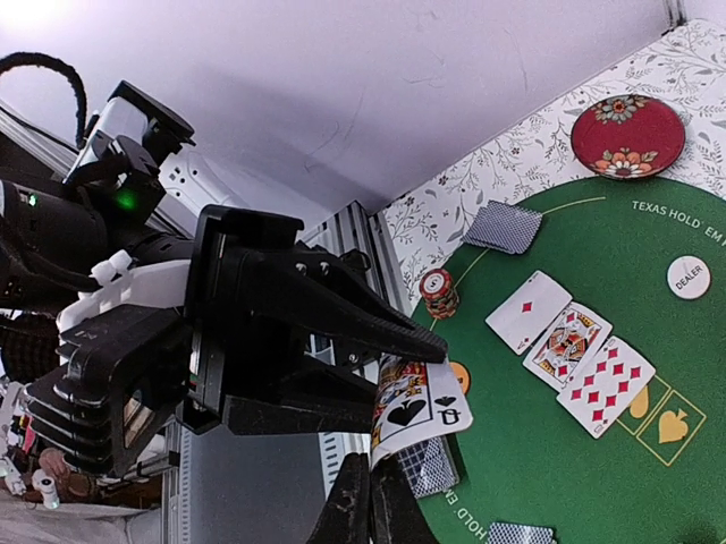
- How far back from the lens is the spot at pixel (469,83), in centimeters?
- approx. 55.3 cm
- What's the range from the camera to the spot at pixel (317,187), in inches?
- approx. 26.3 in
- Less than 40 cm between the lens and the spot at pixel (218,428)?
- no
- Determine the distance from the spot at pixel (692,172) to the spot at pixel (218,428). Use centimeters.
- approx. 81.1 cm
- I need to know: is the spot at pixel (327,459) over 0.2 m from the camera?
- yes
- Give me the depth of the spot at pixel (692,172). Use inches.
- approx. 12.9 in
